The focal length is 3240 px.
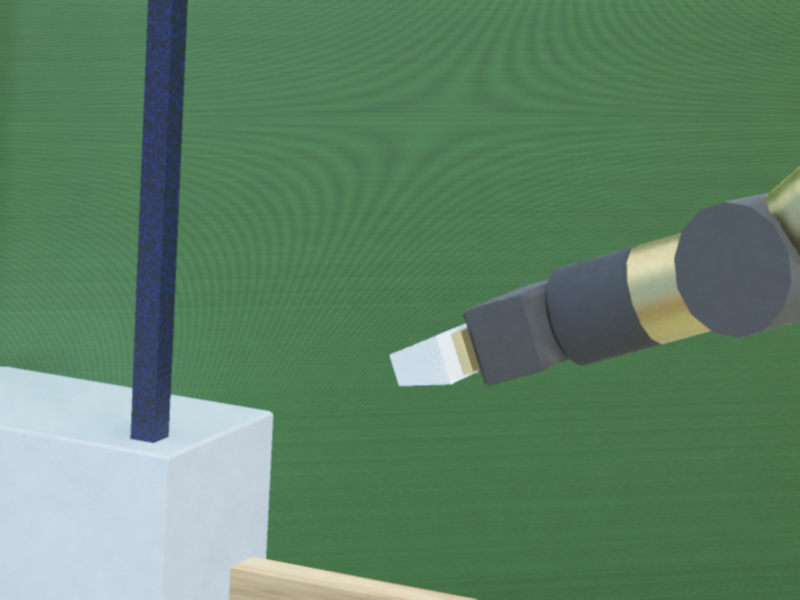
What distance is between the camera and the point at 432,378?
1729mm

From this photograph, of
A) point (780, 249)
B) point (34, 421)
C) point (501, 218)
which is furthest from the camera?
point (501, 218)

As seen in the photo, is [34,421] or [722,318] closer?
[722,318]

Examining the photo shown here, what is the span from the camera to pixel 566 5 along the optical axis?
185.30 inches

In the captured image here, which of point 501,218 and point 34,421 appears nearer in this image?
point 34,421

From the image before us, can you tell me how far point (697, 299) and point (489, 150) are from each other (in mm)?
3042

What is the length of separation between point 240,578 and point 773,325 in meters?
0.385

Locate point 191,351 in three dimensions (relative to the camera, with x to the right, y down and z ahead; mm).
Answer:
(-297, 73, 4621)

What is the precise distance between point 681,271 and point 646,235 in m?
3.157

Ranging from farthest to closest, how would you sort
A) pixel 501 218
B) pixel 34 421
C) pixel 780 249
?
pixel 501 218
pixel 34 421
pixel 780 249

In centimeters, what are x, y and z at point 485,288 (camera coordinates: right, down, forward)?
(12.5, -1.7, 475.9)

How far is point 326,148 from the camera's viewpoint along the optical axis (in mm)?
4626

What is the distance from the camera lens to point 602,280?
1712 millimetres

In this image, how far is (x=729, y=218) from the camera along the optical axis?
5.451 feet

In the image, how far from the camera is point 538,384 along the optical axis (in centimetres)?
482.2

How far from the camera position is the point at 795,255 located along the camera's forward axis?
5.408ft

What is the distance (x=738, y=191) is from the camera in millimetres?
4868

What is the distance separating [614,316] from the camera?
1.708 meters

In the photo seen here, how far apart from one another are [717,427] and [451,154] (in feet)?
2.056

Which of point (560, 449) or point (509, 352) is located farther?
point (560, 449)

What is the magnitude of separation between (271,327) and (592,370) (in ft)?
1.687

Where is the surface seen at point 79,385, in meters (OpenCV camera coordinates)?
(-0.440, 0.117, 4.448)

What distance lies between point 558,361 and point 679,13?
3.092 metres
